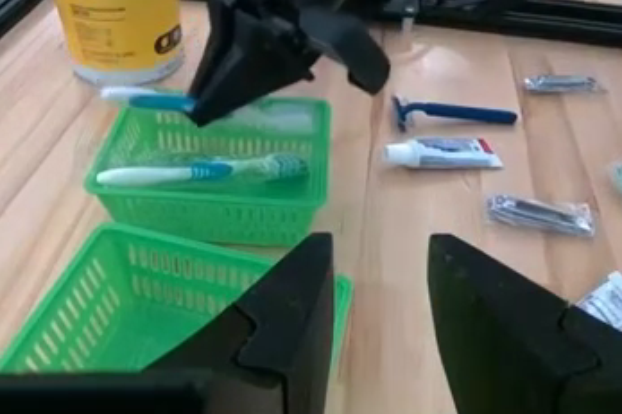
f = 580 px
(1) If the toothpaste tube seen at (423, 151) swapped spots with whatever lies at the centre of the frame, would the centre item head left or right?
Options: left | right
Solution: right
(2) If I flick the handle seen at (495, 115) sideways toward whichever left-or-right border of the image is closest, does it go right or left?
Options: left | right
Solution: right
